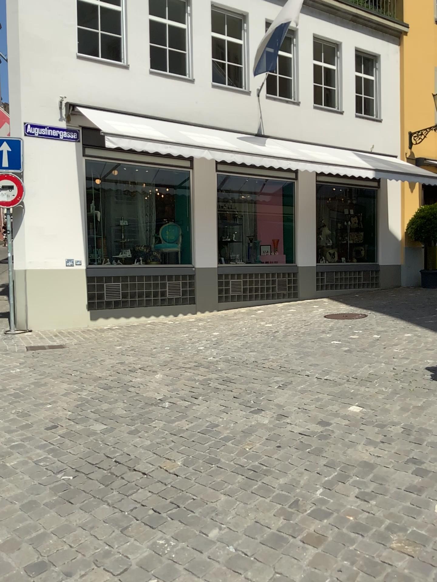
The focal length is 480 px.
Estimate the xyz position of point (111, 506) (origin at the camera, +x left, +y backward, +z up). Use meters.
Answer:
(0.55, -2.47, -1.11)

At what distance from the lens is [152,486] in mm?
2670

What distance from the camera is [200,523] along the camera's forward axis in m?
2.33

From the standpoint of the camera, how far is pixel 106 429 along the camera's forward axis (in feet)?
11.6

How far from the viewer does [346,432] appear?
3400 millimetres

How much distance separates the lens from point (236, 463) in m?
2.94

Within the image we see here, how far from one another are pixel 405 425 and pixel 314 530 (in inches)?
61.9

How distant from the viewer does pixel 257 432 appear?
342 centimetres

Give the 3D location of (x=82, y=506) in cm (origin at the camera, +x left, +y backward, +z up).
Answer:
(70, -247, -111)

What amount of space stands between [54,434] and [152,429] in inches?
27.3

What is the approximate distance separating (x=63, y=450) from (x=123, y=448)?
1.26 ft

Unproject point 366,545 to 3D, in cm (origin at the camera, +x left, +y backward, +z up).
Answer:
(-65, -214, -113)

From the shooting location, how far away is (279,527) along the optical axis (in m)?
2.28

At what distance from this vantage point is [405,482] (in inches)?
106

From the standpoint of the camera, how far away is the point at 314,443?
10.6ft
